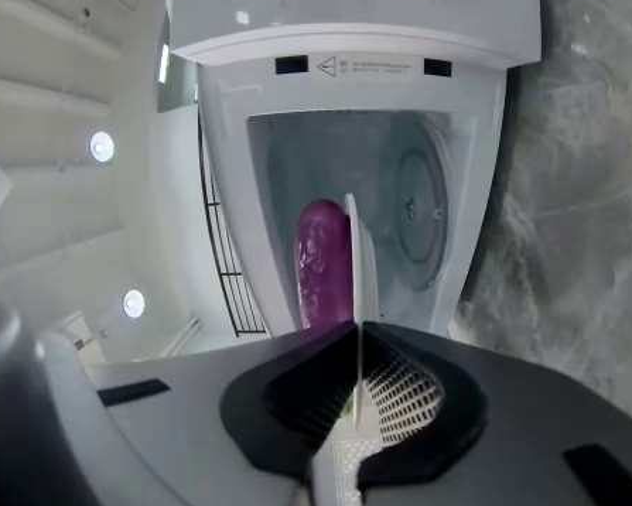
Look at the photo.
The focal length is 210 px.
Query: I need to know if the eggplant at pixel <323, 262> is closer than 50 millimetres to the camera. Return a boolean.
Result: false
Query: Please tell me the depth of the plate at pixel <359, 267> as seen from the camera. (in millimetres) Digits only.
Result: 113
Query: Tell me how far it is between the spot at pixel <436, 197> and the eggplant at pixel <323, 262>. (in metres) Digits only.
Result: 0.165
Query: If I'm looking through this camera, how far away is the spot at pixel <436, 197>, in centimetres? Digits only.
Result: 20.5
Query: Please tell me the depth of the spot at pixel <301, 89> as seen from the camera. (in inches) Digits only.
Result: 4.8
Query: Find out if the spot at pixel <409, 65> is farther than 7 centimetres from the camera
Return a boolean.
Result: true
